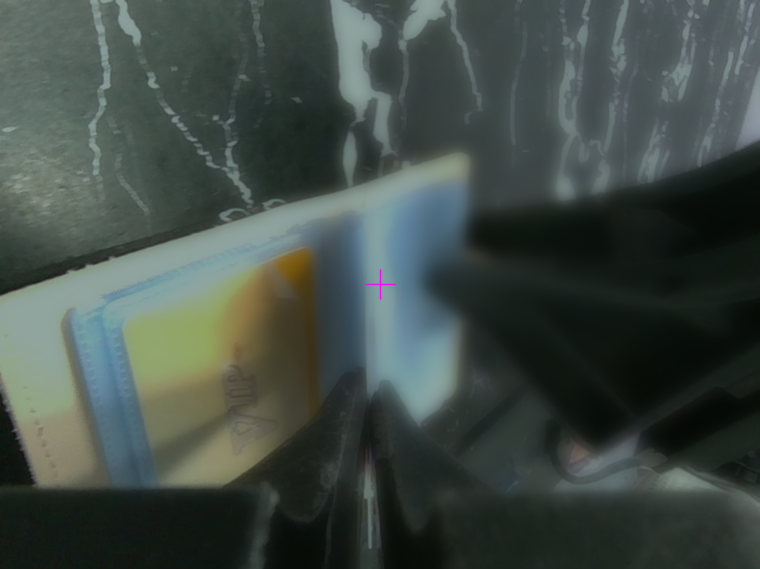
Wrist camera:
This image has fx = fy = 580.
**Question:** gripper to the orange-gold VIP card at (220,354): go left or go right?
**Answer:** left

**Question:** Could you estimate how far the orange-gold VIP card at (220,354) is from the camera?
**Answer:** 14.5 centimeters

